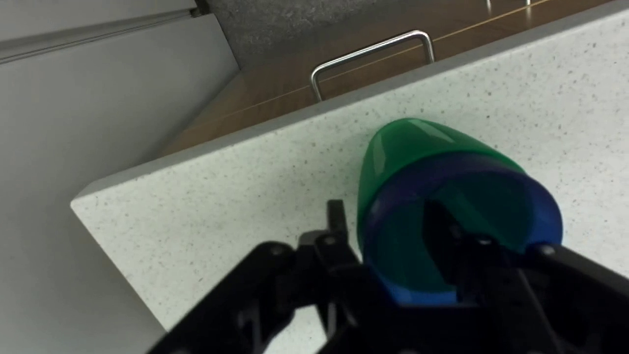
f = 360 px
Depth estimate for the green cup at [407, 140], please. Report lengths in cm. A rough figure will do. Approx. 17cm
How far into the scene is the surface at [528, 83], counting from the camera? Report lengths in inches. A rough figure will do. Approx. 8in
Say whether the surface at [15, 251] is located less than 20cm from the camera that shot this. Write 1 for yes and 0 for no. 0
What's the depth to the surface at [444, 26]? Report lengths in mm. Approx. 426mm
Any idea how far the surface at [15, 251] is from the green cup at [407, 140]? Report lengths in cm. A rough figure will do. Approx. 30cm
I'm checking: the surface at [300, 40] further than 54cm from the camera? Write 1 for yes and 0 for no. 1
